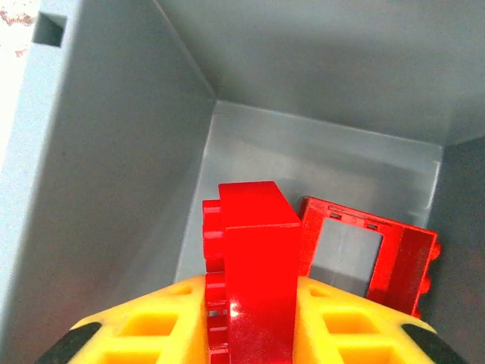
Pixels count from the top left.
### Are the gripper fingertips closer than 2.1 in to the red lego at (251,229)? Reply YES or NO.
YES

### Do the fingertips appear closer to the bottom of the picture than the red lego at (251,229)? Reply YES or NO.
YES

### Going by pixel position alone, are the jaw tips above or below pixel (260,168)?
below

